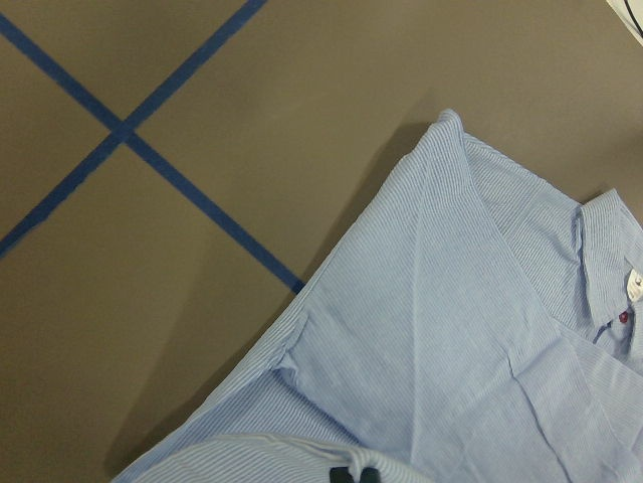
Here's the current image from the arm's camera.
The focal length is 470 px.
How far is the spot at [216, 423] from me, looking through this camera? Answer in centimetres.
31.8 cm.
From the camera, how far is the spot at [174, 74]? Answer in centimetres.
32.2 cm.
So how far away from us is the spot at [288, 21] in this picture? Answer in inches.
13.8 in.
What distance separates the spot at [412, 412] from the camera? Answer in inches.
14.0 in.
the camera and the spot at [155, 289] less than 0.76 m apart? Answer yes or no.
Yes.
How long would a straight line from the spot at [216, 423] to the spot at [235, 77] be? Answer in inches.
9.5 in.
